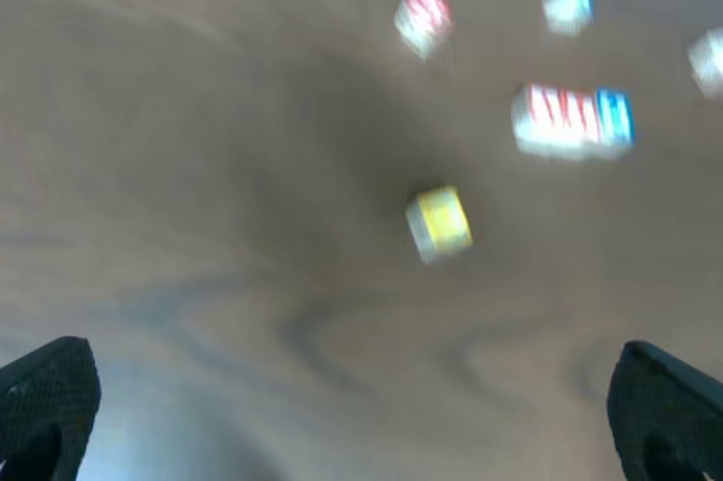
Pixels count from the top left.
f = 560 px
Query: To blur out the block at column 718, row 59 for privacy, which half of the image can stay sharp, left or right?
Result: left
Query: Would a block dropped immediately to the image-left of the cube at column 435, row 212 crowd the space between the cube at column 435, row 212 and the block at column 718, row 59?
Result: no
